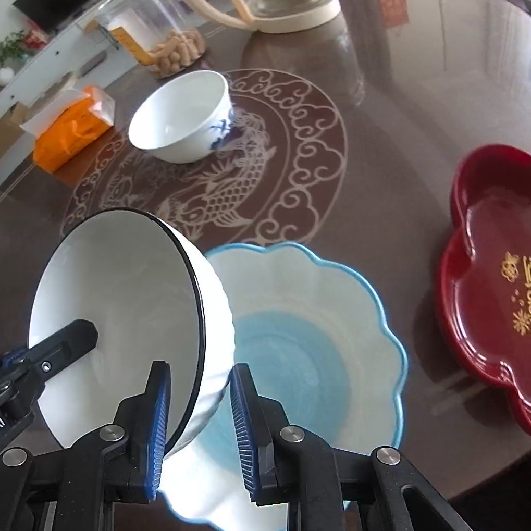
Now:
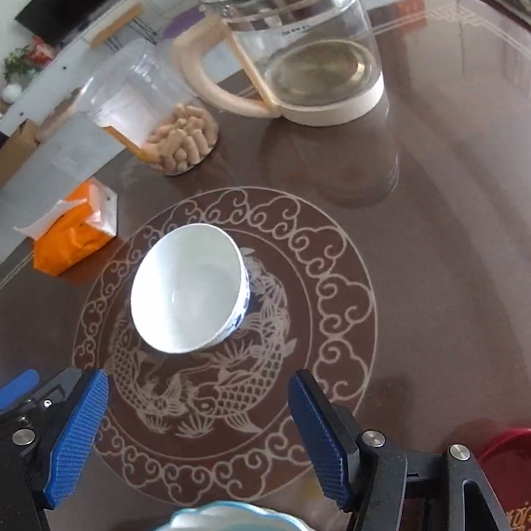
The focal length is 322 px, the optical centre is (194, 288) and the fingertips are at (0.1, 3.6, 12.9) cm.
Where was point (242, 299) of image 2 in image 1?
[227, 104]
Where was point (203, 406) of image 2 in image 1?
[192, 216]
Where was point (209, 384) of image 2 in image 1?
[198, 197]
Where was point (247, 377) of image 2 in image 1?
[234, 182]
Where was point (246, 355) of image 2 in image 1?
[232, 167]
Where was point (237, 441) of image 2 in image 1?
[227, 237]
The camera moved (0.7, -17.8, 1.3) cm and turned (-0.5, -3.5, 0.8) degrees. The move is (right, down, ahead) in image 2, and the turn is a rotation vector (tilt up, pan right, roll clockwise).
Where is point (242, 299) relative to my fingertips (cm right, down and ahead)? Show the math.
Same point in image 1: (227, 104)
Lens distortion: too large to triangulate
Estimated depth: about 24.2 cm
Right of the camera = (x - centre x) * depth / focal length = (242 - 194) * 24.2 / 322 = 3.6 cm
Down from the camera = (y - centre y) * depth / focal length = (299 - 288) * 24.2 / 322 = 0.8 cm
From the fingertips = (right, down, depth) - fingertips = (3.6, 0.8, 24.2) - (0.1, 3.6, 12.9) = (3.5, -2.8, 11.3) cm
Between the fingers? no
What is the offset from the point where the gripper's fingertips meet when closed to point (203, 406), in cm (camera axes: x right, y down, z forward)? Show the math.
Same point in image 1: (192, 216)
Lens distortion: small
With the camera's turn undone = (192, 216) rotated by (0.5, 3.5, -0.8) degrees = (211, 213)
Shift in y = 213 - 406 = -193 px
Pixels from centre = 213 - 288 = -75 px
Depth = (focal length * move down - pixels from centre * move ahead) / shift = (322 * (-17.8) - (-75) * 1.3) / (-193) = (-5731.6 - (-97.5)) / (-193) = -5634.1 / (-193) = 29.2 cm
Right of the camera: about 0.9 cm
Down from the camera: about 11.2 cm
From the fingertips = (right, down, depth) - fingertips = (0.9, 11.2, 29.2) - (0.1, 3.6, 12.9) = (0.8, 7.6, 16.3) cm
Between the fingers? no
